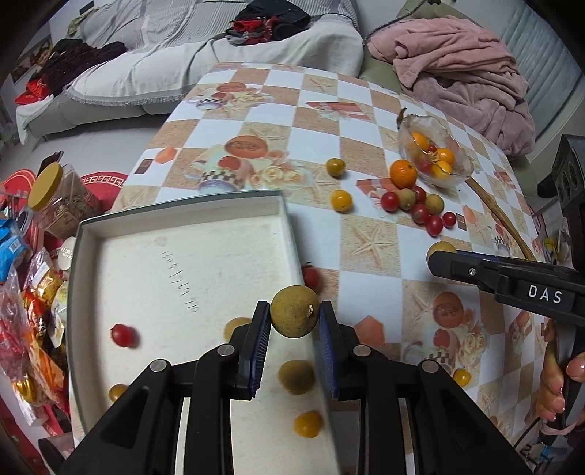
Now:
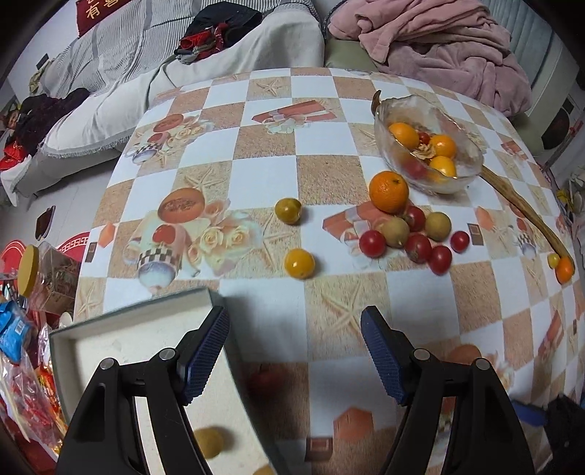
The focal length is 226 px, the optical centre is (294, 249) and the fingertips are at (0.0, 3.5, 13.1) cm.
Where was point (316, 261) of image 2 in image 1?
[352, 203]
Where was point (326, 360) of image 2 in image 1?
[352, 272]
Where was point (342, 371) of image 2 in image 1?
[363, 283]
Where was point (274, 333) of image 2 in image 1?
[316, 243]
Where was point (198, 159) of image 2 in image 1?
[262, 119]
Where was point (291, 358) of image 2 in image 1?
[327, 265]
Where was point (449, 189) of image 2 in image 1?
[444, 184]
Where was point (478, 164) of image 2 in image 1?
[468, 173]
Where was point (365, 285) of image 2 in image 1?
[382, 228]
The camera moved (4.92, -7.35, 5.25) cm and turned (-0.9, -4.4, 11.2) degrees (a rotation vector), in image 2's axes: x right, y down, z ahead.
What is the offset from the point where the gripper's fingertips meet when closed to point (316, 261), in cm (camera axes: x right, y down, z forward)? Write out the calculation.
Same point in image 1: (352, 203)
Lens distortion: small
Without the rotation = (352, 203) rotated by (0.9, 4.4, -11.2) degrees = (360, 186)
Parallax in y = 186 − 261 = -75 px
Pixels from centre = 186 − 249 = -63 px
Depth = (focal length × move down − pixels from centre × move ahead) ÷ parallax = (226 × (-7.35) − (-63) × 5.25) ÷ (-75) = (-1661.1 − (-330.75)) ÷ (-75) = -1330.35 ÷ (-75) = 17.7 cm
Right of the camera = (x − centre x) × depth ÷ focal length = (316 − 294) × 17.7 ÷ 226 = 1.7 cm
Down from the camera = (y − centre y) × depth ÷ focal length = (261 − 249) × 17.7 ÷ 226 = 0.9 cm
From the fingertips = (right, down, depth) − fingertips = (1.7, 0.9, 17.7) − (0.0, 3.5, 13.1) = (1.7, -2.6, 4.6) cm
Would closing now pinch that exact spot? no
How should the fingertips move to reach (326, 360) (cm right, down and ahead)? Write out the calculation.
Same point in image 1: (352, 272)
Lens distortion: too large to triangulate
Depth by eye ≈ 14.6 cm
Right of the camera ≈ 2.3 cm
Down from the camera ≈ 7.9 cm
From the fingertips = (right, down, depth) − fingertips = (2.3, 7.9, 14.6) − (0.0, 3.5, 13.1) = (2.3, 4.4, 1.5) cm
Would closing now pinch that exact spot? no
